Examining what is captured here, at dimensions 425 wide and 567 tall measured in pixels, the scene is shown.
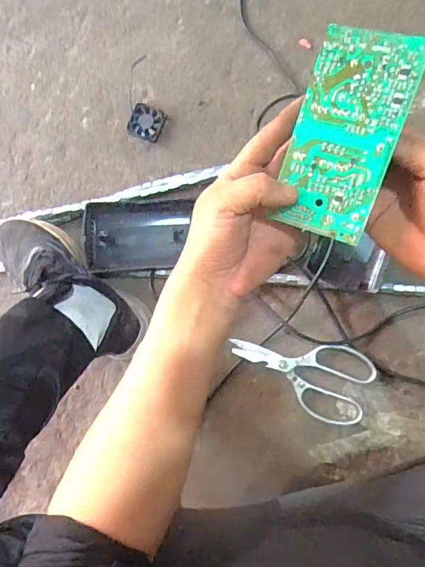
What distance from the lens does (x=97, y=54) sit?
71.5 centimetres

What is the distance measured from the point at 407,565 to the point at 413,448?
380 mm

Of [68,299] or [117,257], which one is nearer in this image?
[68,299]

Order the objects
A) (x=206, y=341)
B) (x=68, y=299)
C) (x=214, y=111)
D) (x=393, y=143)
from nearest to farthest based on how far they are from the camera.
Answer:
(x=393, y=143), (x=206, y=341), (x=68, y=299), (x=214, y=111)

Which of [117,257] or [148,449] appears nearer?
[148,449]

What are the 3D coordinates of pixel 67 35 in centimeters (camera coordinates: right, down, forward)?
(-23.5, -40.1, 72.3)

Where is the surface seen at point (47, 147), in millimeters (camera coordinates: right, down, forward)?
(-260, -215, 705)

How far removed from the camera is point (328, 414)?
0.62m

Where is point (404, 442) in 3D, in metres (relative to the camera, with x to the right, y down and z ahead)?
(0.262, 0.217, 0.609)

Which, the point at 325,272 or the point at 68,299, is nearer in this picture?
the point at 68,299

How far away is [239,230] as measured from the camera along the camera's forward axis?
12.53 inches

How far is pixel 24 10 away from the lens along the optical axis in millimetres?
733

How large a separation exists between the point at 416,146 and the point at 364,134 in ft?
0.12

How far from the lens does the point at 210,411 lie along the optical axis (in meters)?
0.64

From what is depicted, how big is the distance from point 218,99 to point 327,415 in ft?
1.63

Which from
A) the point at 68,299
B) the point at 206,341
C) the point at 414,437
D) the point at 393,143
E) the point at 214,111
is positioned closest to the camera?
the point at 393,143

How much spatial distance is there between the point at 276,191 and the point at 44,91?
22.33 inches

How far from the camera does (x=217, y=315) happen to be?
1.136 feet

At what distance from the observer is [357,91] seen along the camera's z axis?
302 mm

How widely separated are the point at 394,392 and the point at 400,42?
0.47 meters

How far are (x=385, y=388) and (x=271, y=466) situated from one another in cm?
19.2

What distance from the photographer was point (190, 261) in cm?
33.3

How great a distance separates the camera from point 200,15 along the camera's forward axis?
0.70m
